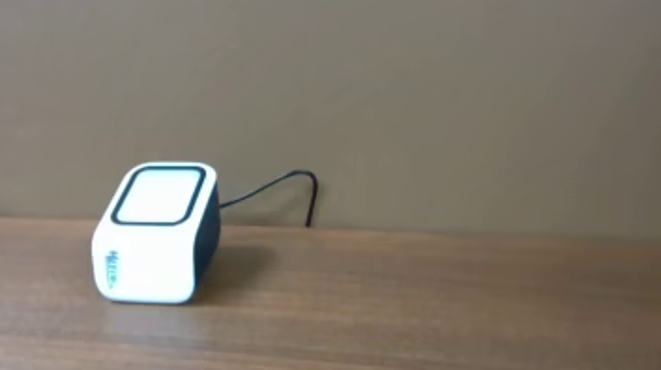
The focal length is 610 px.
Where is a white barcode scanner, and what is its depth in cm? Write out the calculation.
Position in the image: (156, 240)
Edges: (94, 233), (218, 233)
Apparent size = 218 - 94 = 124 px
Actual size ≈ 10.4 cm
Distance from the camera = focal length × actual size / apparent size = 610 × 10.4 / 124 = 51.2 cm
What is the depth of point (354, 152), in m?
0.605
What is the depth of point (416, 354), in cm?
43.3
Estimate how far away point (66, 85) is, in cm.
63.1
